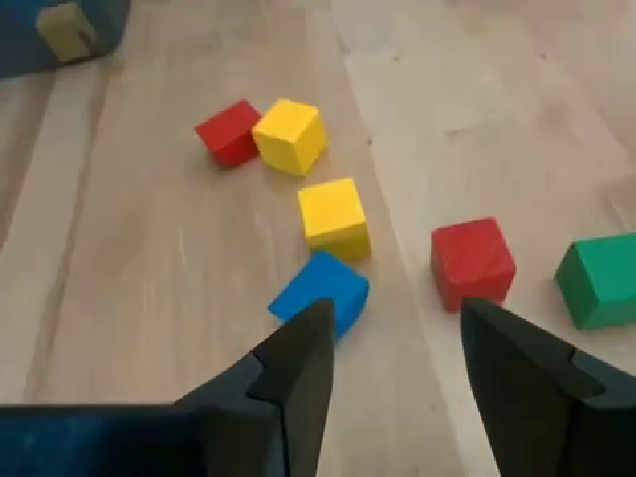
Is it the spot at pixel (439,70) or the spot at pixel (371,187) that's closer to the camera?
Going with the spot at pixel (371,187).
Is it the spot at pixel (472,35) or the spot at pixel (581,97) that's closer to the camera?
Going with the spot at pixel (581,97).
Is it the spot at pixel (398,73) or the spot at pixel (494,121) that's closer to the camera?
Going with the spot at pixel (494,121).
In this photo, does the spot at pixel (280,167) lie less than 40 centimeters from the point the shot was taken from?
yes
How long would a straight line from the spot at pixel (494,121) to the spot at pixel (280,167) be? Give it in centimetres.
Roughly 13.7 centimeters in a straight line.
